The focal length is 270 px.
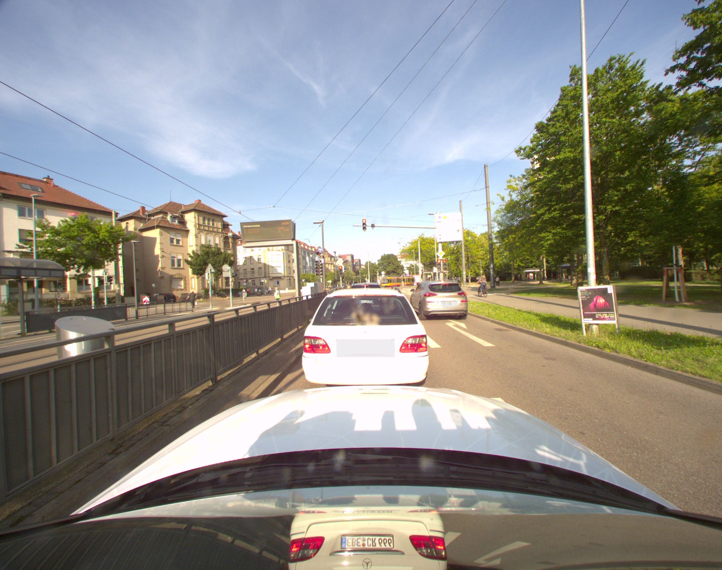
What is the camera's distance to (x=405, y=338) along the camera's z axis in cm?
347

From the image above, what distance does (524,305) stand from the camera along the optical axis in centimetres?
1327

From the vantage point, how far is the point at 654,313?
27.8ft

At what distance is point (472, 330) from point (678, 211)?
10.3 m

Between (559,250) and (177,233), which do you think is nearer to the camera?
(559,250)

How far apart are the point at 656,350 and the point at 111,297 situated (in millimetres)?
50717

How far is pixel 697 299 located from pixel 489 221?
757 inches

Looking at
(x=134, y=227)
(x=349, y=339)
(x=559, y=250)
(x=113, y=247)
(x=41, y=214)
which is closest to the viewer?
(x=349, y=339)

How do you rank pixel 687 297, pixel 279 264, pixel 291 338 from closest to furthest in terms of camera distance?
pixel 291 338 → pixel 687 297 → pixel 279 264

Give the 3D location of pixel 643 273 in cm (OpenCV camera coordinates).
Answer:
(4603, -162, 4479)

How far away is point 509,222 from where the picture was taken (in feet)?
69.7

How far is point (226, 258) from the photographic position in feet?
145

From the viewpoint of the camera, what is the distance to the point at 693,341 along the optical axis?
16.6 ft

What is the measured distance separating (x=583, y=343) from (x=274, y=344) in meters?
6.84

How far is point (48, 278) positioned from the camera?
10897mm

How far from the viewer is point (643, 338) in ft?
18.9

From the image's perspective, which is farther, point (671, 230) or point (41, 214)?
point (41, 214)

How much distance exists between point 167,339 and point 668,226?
16.4 m

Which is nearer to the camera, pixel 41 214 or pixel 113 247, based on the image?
pixel 113 247

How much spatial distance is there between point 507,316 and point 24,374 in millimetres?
13396

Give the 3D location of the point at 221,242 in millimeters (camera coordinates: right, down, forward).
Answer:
(-27784, -7674, 51740)

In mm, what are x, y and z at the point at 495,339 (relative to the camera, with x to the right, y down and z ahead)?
(3455, 1470, 7200)

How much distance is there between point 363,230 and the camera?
1904 centimetres
